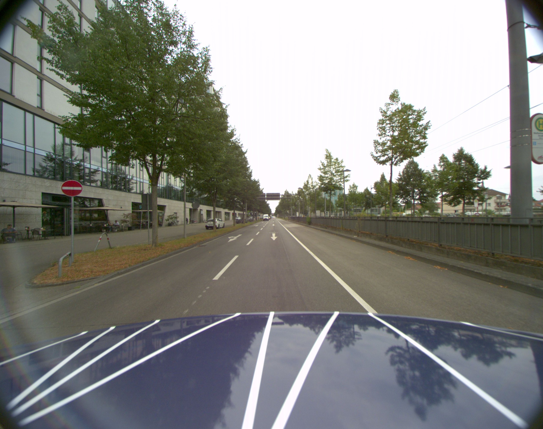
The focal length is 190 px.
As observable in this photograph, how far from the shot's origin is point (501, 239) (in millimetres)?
4383

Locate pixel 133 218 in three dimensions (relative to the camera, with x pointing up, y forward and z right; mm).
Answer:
(-184, 23611, -17228)

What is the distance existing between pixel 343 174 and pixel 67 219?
24.9 m

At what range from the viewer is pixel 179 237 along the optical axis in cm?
1693

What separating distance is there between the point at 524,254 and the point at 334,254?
191 inches

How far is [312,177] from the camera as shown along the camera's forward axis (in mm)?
29234

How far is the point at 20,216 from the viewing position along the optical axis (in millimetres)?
14324

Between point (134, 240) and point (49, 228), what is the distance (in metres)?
8.44

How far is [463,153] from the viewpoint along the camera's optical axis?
28.5 metres

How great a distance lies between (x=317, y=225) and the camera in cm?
2252

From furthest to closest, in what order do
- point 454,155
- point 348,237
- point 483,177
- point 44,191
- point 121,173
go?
point 454,155
point 483,177
point 121,173
point 44,191
point 348,237

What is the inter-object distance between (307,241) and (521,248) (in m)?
8.58

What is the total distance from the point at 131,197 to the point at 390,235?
29.7m

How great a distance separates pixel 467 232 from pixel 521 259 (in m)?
1.26

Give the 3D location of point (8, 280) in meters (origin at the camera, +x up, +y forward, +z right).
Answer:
(-1.97, 5.85, -8.11)

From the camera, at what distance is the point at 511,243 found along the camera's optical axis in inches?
165

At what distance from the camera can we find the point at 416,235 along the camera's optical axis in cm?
702

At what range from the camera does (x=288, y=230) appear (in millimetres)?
20438

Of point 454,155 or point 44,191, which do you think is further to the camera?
point 454,155

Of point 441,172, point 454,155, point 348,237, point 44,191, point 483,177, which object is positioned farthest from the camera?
point 454,155

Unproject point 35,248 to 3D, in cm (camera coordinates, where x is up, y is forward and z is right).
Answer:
(-194, 1149, -1431)

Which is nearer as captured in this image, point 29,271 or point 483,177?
point 29,271

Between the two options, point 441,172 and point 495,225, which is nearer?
point 495,225
